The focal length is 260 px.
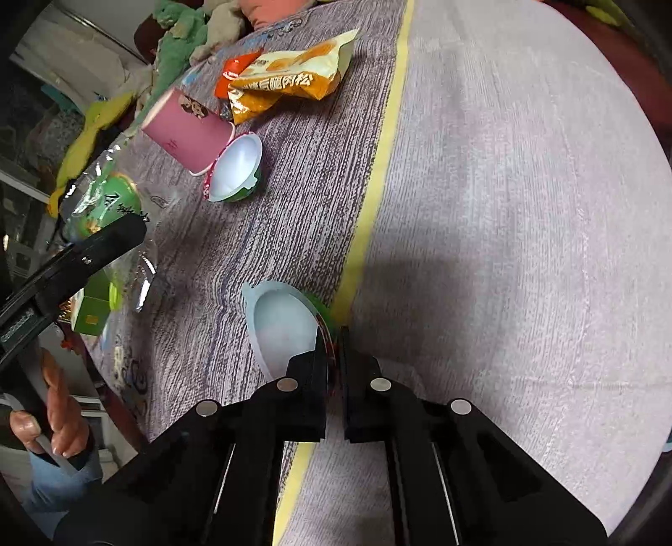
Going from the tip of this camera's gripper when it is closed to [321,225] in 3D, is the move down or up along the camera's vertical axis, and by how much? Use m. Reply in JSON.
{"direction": "up", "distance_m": 0.063}

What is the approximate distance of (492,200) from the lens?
11.1 cm

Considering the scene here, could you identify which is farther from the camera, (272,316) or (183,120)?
(183,120)

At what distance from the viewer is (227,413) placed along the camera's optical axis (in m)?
0.07

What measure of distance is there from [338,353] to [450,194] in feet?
0.32

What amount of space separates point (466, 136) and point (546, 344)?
0.401 ft

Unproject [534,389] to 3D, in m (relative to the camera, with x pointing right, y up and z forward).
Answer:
(0.092, -0.054, 0.081)

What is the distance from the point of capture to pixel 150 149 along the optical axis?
36.8 centimetres

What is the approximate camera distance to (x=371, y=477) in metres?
0.10

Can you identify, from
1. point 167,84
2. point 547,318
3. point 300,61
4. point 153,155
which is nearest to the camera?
point 547,318

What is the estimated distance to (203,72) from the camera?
1.226ft

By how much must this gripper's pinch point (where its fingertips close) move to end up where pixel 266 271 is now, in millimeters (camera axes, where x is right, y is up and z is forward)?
(-42, 36, 29)

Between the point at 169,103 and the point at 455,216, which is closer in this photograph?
the point at 455,216

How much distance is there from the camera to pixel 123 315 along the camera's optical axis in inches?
9.53

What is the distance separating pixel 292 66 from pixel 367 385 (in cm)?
22.0

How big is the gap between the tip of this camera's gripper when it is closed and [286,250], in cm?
6.4

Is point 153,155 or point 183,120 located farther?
point 153,155

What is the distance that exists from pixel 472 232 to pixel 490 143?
6.1 centimetres

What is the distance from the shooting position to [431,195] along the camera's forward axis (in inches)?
4.97

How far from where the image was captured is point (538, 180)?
0.332 ft

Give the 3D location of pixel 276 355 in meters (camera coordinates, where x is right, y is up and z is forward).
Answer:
(-0.028, -0.043, 0.125)

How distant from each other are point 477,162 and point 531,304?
0.266ft

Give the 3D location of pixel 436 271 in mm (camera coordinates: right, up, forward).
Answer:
(49, -1, 116)

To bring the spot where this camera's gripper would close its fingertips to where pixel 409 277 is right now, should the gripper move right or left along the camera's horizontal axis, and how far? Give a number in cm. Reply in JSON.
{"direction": "right", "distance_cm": 3.6}

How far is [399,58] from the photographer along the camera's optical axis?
0.543 ft

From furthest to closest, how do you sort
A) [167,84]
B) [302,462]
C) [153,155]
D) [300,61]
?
[167,84], [153,155], [300,61], [302,462]

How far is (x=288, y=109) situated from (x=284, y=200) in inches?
4.04
